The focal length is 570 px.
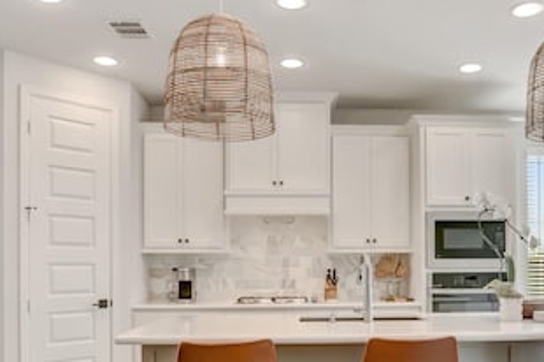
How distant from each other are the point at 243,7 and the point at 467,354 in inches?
87.6

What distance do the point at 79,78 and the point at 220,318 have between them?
2.41m

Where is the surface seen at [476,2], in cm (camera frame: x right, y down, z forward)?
(113, -97, 319)

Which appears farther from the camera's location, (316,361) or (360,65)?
(360,65)

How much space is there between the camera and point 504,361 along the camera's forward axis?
8.68ft

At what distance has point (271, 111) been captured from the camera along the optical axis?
2538 mm

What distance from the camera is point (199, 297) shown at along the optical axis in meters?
5.11

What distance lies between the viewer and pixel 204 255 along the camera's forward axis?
5.17m

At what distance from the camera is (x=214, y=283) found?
16.9 feet

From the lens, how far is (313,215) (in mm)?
4961

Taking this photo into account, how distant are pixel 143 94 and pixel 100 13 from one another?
1590 millimetres

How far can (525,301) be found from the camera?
111 inches

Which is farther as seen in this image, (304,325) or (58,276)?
(58,276)

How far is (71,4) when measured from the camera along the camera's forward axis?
345 centimetres

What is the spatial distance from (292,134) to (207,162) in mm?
746

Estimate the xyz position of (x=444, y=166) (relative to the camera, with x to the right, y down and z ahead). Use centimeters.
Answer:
(145, -12, 472)

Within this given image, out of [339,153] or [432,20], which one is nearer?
[432,20]

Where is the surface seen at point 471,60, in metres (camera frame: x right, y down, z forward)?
(1.43, -0.85, 4.11)

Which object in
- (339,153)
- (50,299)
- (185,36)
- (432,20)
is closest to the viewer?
(185,36)

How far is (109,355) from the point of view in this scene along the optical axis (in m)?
4.42

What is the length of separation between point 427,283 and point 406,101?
166cm

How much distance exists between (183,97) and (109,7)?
1.34 meters

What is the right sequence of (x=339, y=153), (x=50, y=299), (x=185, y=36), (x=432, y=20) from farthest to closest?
1. (x=339, y=153)
2. (x=50, y=299)
3. (x=432, y=20)
4. (x=185, y=36)
